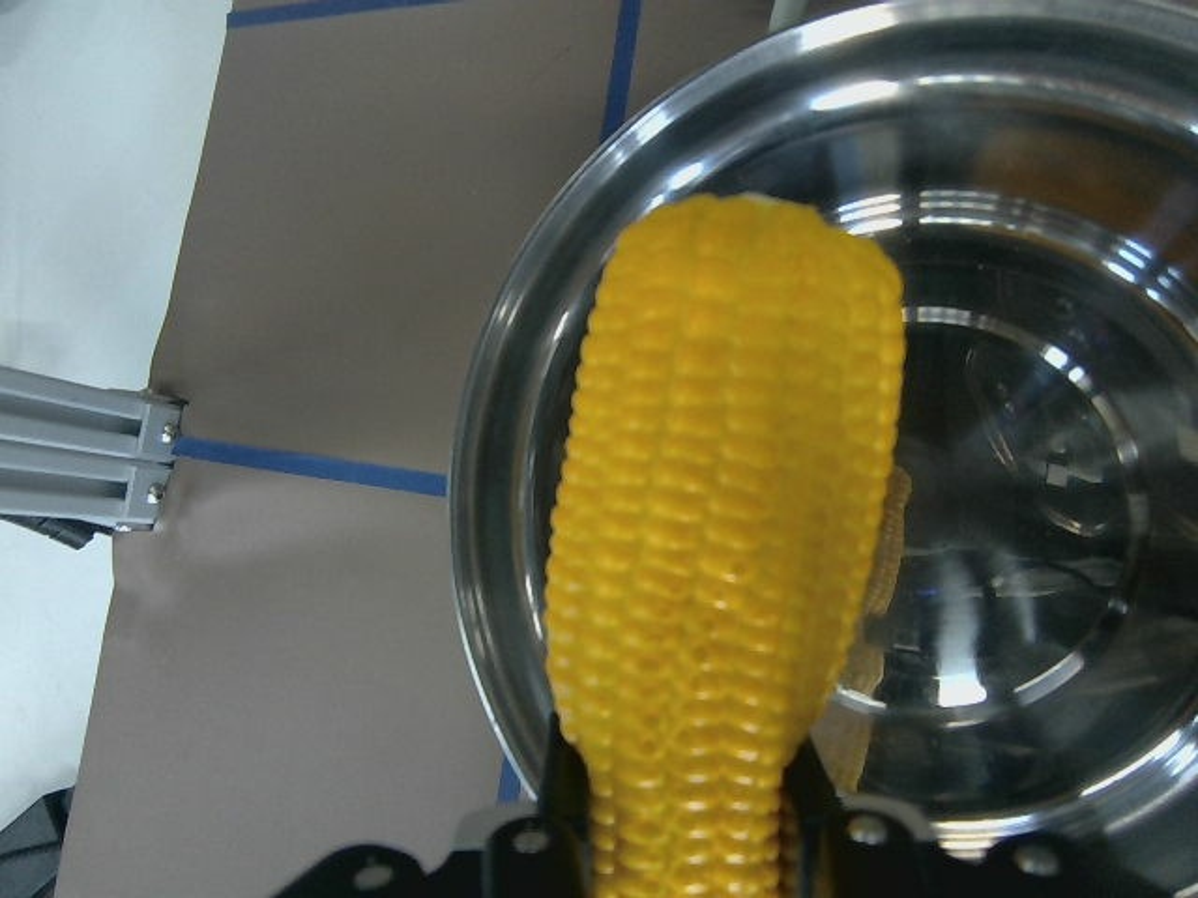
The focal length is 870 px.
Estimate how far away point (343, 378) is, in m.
0.411
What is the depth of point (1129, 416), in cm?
26.3
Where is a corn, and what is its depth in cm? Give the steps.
Position in the image: (725, 468)
Edges: (553, 524), (866, 580)
Span in the image = √((866 - 553)² + (580 - 524)²) = 318 px
True span ≈ 5.1 cm
Distance from the camera = focal length × true span / span in the image = 870 × 5.1 / 318 = 14.0 cm
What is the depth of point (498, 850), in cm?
11.1
